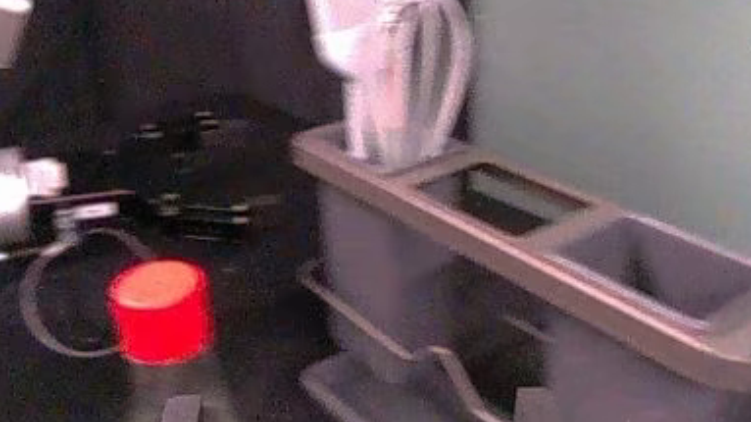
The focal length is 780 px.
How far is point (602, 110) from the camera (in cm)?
91.2
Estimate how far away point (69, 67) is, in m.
0.876
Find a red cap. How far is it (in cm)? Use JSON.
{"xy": [157, 299], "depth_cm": 24.6}
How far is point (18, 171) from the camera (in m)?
0.449
